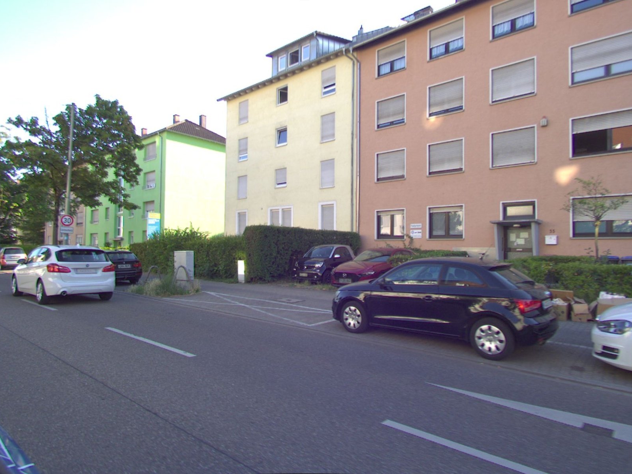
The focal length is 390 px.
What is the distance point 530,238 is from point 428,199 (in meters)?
4.66

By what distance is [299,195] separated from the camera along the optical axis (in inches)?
966

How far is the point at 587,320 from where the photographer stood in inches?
329

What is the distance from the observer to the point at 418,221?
19290mm

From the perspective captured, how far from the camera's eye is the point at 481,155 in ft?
57.3

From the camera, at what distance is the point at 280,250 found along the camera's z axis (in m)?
16.3

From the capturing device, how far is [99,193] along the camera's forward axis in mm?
21959

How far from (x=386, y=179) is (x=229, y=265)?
30.6ft

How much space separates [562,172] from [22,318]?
17.8 meters

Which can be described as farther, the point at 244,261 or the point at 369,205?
the point at 369,205

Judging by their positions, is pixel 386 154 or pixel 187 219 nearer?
pixel 386 154

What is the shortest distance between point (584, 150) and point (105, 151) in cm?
2449

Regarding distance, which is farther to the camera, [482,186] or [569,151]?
[482,186]

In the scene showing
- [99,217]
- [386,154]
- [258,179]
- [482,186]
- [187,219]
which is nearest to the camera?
[482,186]

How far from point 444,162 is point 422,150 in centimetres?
124

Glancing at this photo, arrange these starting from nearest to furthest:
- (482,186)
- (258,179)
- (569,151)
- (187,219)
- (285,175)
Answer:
(569,151)
(482,186)
(285,175)
(258,179)
(187,219)

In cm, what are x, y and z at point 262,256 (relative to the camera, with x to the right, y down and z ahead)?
(-211, 73, 1545)

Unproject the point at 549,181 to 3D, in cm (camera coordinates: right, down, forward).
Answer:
(918, -211, 1575)

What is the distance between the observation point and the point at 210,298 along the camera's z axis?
472 inches

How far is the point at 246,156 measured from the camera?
2792 cm

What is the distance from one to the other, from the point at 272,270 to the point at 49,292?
7977 millimetres

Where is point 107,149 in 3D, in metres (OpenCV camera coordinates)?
(-11.75, -4.81, 21.91)

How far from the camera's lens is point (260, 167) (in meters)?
27.0
